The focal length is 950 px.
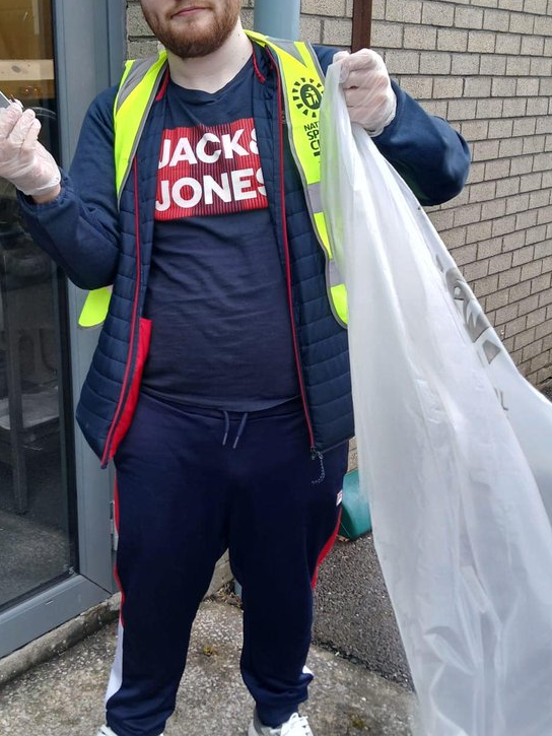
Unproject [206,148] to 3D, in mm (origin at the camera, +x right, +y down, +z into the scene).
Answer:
(-146, -459, 1992)

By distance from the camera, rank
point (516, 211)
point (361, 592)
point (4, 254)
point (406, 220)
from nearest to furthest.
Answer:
point (406, 220) → point (4, 254) → point (361, 592) → point (516, 211)

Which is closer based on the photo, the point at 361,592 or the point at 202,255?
the point at 202,255

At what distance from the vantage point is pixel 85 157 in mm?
2049

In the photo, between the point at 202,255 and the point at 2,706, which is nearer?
the point at 202,255

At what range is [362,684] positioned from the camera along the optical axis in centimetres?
280

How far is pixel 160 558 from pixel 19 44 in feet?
4.62

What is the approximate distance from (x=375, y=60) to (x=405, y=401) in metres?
0.64

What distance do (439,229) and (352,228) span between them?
2.28 m

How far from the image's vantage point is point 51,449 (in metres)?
2.84

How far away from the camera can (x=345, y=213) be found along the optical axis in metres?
1.87

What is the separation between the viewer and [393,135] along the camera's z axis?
6.24 feet

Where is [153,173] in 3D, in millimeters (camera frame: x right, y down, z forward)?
(-257, -410, 1993)

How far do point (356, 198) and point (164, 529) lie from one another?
0.83 meters

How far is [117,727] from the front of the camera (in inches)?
91.4

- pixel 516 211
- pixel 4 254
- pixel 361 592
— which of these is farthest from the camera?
pixel 516 211

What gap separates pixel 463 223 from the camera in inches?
168

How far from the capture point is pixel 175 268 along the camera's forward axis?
79.4 inches

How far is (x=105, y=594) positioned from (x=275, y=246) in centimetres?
151

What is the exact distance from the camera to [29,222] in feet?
6.18

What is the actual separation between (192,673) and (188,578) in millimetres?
750

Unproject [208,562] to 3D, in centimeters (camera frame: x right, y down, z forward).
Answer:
(-16, 45, 221)
